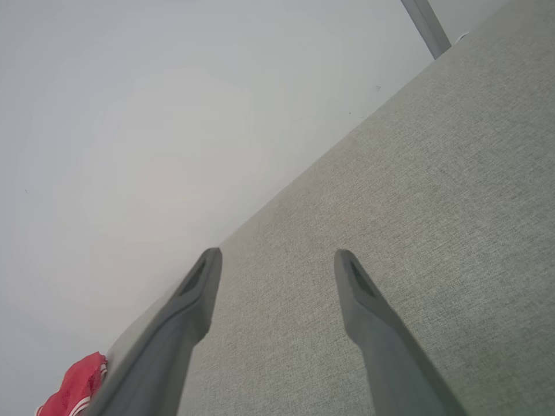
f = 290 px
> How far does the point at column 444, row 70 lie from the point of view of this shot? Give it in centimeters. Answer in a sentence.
Seen from the camera, the point at column 444, row 70 lies at a depth of 31.0 cm.
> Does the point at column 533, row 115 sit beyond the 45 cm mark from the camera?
No
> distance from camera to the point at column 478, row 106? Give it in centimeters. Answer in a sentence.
Looking through the camera, the point at column 478, row 106 is about 23.5 cm away.
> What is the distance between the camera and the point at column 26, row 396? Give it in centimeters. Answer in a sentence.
The distance from the camera to the point at column 26, row 396 is 92.6 cm.
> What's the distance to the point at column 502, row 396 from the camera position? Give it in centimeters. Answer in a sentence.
The camera is separated from the point at column 502, row 396 by 12.3 cm.
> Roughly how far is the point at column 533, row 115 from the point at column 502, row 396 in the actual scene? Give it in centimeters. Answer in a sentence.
In the real scene, the point at column 533, row 115 and the point at column 502, row 396 are separated by 17.9 cm, point to point.
